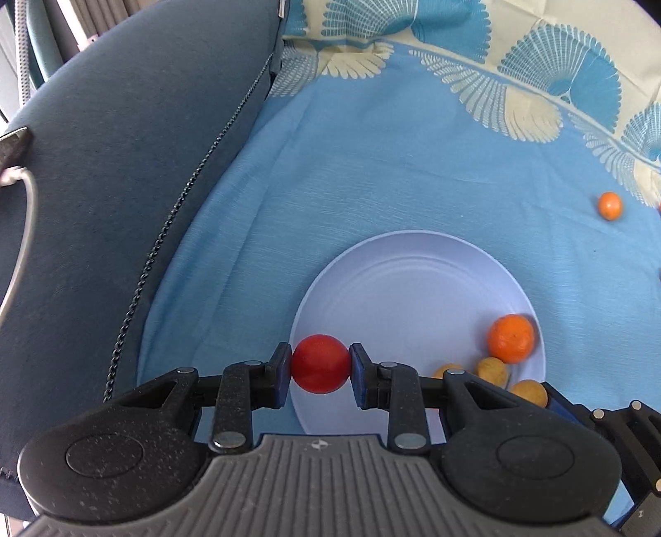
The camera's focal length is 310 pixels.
i need the depth for the dark blue cushion near (124, 185)
If it isn't there, say not visible.

Maybe 17.4cm.

Need to know if the red fruit near (320, 363) is further from the camera than point (518, 224). True or false? If it isn't there, say not visible.

false

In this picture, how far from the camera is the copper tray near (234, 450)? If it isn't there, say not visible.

not visible

In this picture, how far from the camera is the pale blue plate near (405, 281)? If it isn't there, say not visible.

Approximately 23.3cm.

